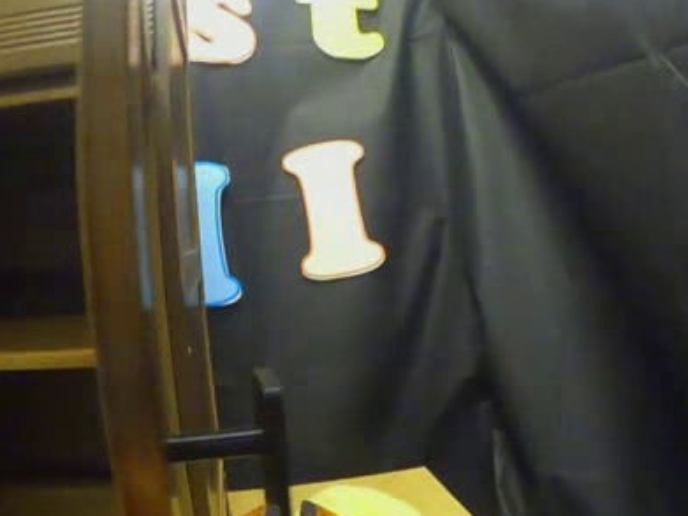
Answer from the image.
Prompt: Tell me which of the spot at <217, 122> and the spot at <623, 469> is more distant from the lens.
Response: the spot at <217, 122>

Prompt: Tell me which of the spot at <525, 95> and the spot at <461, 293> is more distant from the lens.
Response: the spot at <461, 293>

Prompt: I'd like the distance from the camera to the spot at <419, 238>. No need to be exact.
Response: 1.3 m

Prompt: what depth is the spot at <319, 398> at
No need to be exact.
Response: 1.2 m

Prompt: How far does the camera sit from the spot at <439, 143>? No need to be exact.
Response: 1.3 m

